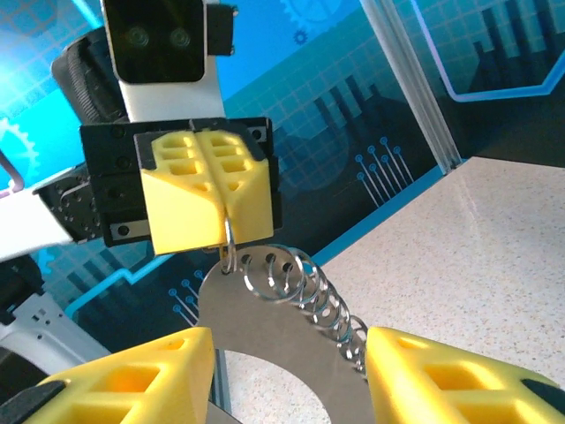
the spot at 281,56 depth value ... 0.73 meters
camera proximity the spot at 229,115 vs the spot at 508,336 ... The spot at 508,336
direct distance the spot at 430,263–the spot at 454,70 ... 0.39 meters
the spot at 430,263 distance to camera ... 0.59 meters
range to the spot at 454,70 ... 0.68 meters
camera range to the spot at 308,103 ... 0.76 meters
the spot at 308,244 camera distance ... 0.85 meters
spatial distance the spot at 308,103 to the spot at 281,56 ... 0.11 meters
